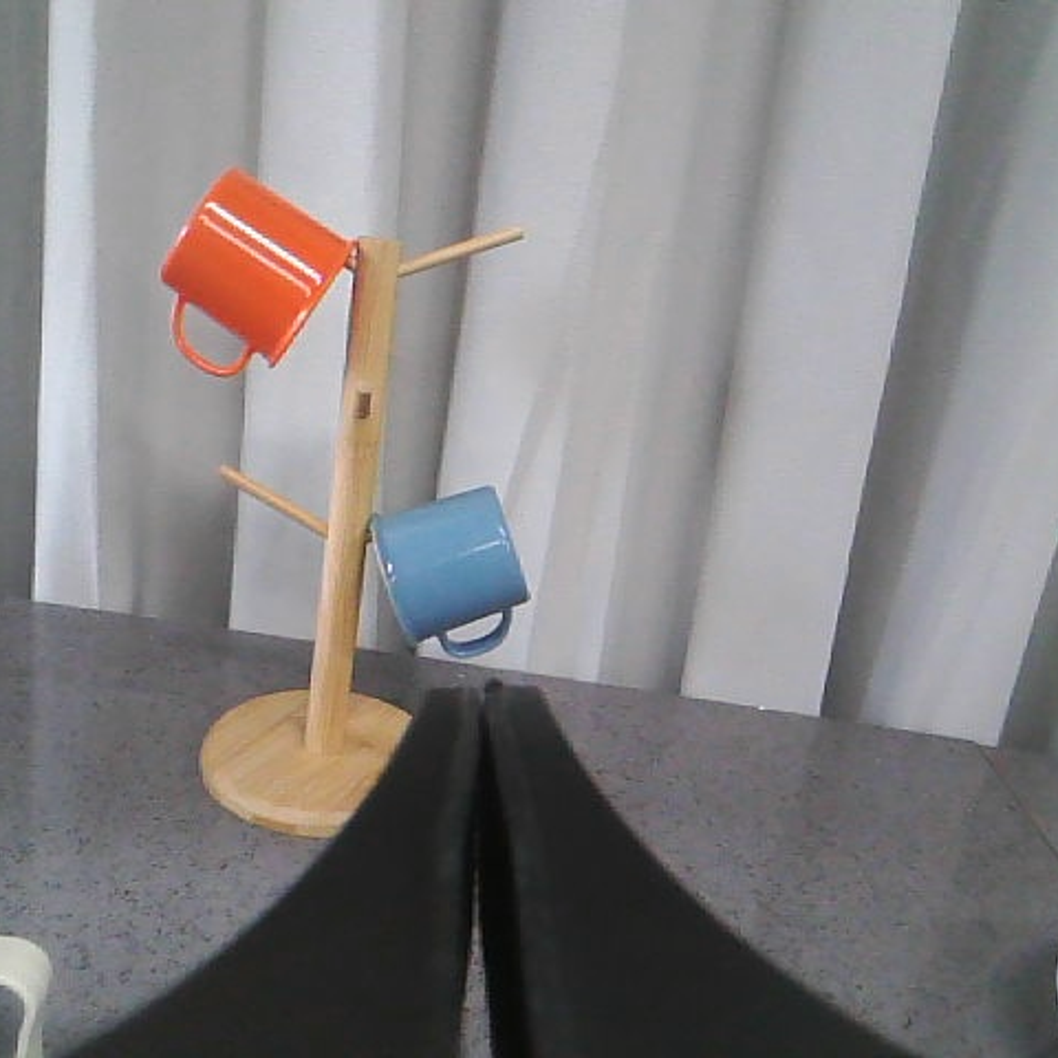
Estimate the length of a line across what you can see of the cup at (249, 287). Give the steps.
True span ≈ 6.9 cm
Opposite edges: (175, 240), (303, 322)
Span in the image = sqrt((303 - 175)^2 + (322 - 240)^2) = 152 px
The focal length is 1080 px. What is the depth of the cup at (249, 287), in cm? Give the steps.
Depth = focal length * true span / span in the image = 1080 * 6.9 / 152 = 49.0 cm
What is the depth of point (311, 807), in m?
0.54
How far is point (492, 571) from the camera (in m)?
0.55
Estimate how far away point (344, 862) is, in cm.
7.9
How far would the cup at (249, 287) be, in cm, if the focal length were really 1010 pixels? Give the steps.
Depth = focal length * true span / span in the image = 1010 * 6.9 / 152 = 45.8 cm
